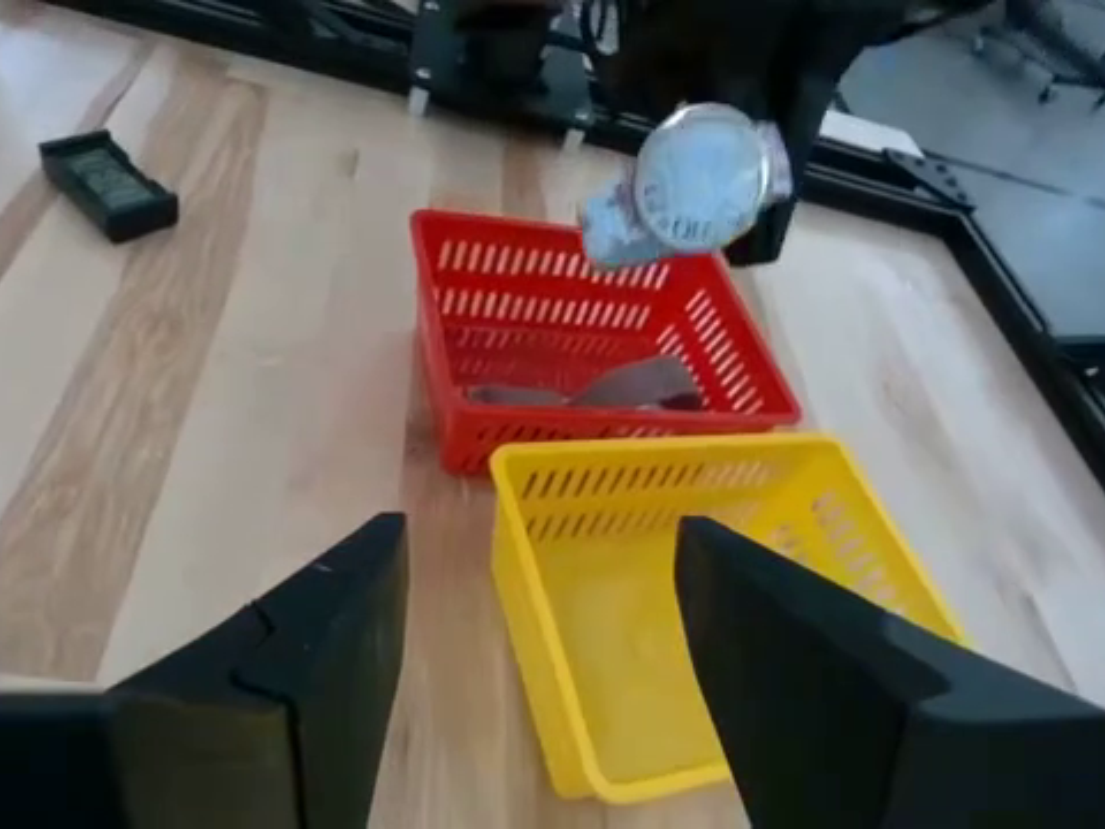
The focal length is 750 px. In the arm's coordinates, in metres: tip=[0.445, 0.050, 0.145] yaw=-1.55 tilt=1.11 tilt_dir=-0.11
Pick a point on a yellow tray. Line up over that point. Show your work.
Yellow tray: pixel (629, 627)
Going straight down, the gripper lands at: (375, 822)
Error right in the image: about 0.091 m
Error up in the image: about 0.073 m
Image right, in the arm's axes = (cos(yaw), sin(yaw)) = (cos(-1.55), sin(-1.55)) = (0.021, -1.000)
Image up, in the arm's axes = (-sin(yaw), cos(yaw)) = (1.000, 0.021)
Move = error right * image right + error up * image up = 0.091 * (0.021, -1.000) + 0.073 * (1.000, 0.021) = (0.075, -0.089) m
Goal = tip + move = (0.445, 0.050) + (0.075, -0.089) = (0.520, -0.039) m
Length of the move = sqrt(0.075^2 + (-0.089)^2) = 0.116 m
Lined up before the move (within 0.02 m)? 0.116 >= 0.02, so no
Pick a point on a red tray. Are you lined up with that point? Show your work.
Red tray: pixel (599, 346)
Going straight down, the gripper lands at: (375, 822)
Error right in the image: about 0.095 m
Error up in the image: about 0.227 m
Image right, in the arm's axes = (cos(yaw), sin(yaw)) = (cos(-1.55), sin(-1.55)) = (0.021, -1.000)
Image up, in the arm's axes = (-sin(yaw), cos(yaw)) = (1.000, 0.021)
Move = error right * image right + error up * image up = 0.095 * (0.021, -1.000) + 0.227 * (1.000, 0.021) = (0.229, -0.090) m
Goal = tip + move = (0.445, 0.050) + (0.229, -0.090) = (0.674, -0.040) m
Length of the move = sqrt(0.229^2 + (-0.090)^2) = 0.246 m
Lined up (within 0.02 m)? 0.246 >= 0.02, so no
